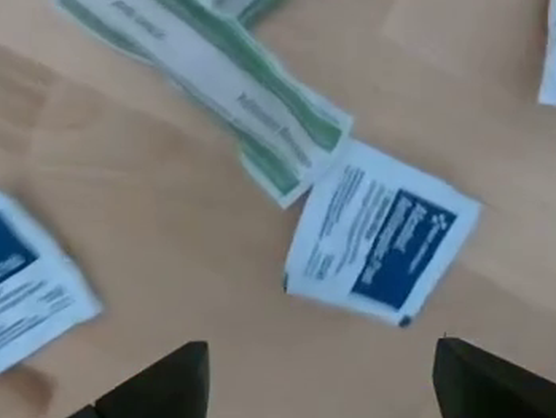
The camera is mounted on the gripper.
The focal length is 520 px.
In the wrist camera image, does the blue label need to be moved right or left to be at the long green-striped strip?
left
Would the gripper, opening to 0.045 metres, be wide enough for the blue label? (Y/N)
Y
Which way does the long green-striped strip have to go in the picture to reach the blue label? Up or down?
down
